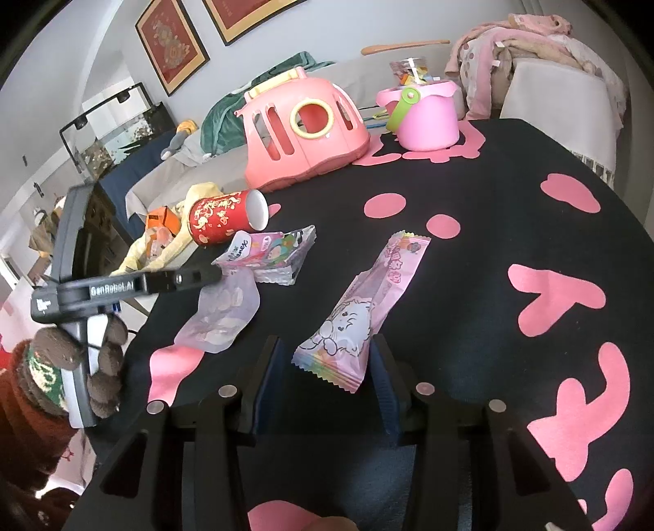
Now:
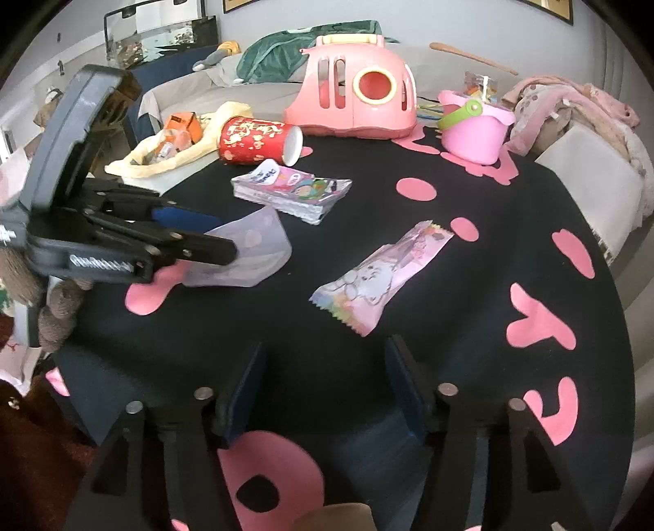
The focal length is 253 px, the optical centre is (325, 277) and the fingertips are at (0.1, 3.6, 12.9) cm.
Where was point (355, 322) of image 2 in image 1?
[342, 379]
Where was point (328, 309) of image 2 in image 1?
[311, 370]
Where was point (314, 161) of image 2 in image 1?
[284, 215]
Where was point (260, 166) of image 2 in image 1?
[233, 241]
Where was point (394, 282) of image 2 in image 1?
[374, 321]
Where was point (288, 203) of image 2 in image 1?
[260, 273]
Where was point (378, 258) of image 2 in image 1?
[351, 300]
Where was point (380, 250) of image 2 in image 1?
[353, 286]
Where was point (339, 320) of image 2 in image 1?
[325, 380]
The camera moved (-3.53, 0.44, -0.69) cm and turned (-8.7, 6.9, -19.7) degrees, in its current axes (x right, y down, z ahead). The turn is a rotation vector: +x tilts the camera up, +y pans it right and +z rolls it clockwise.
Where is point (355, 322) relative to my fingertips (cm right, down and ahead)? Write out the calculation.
Same point in image 1: (342, 379)
Lens distortion: small
Corrected for the turn = (342, 379) rotated by (8.7, -6.9, 19.7) degrees = (284, 332)
Parallax in x = 284 - 355 = -71 px
Pixels from centre = 284 - 325 = -41 px
Depth = (focal length · move right - pixels from centre · move ahead) / parallax = (253 · (-3.53) - (-41) · (-0.69)) / (-71) = (-893.09 - 28.29) / (-71) = -921.38 / (-71) = 13.0 cm
Right of the camera = (x - centre x) · depth / focal length = (355 - 325) · 13.0 / 253 = 1.5 cm
Down from the camera = (y - centre y) · depth / focal length = (322 - 277) · 13.0 / 253 = 2.3 cm
Offset = (right, down, depth) - fingertips = (1.5, 2.3, 13.0) - (0.1, 3.6, 12.9) = (1.4, -1.3, 0.1) cm
Between the fingers? maybe
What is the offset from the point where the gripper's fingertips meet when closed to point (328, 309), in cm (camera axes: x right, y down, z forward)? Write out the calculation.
Same point in image 1: (311, 370)
Lens distortion: small
Corrected for the turn = (311, 370) rotated by (8.7, -6.9, 19.7) degrees = (258, 316)
Parallax in x = 258 - 328 = -70 px
Pixels from centre = 258 - 325 = -67 px
Depth = (focal length · move right - pixels from centre · move ahead) / parallax = (253 · (-3.53) - (-67) · (-0.69)) / (-70) = (-893.09 - 46.23) / (-70) = -939.32 / (-70) = 13.4 cm
Right of the camera = (x - centre x) · depth / focal length = (328 - 325) · 13.4 / 253 = 0.2 cm
Down from the camera = (y - centre y) · depth / focal length = (309 - 277) · 13.4 / 253 = 1.7 cm
Offset = (right, down, depth) - fingertips = (0.2, 1.7, 13.4) - (0.1, 3.6, 12.9) = (0.1, -1.9, 0.5) cm
Between the fingers? maybe
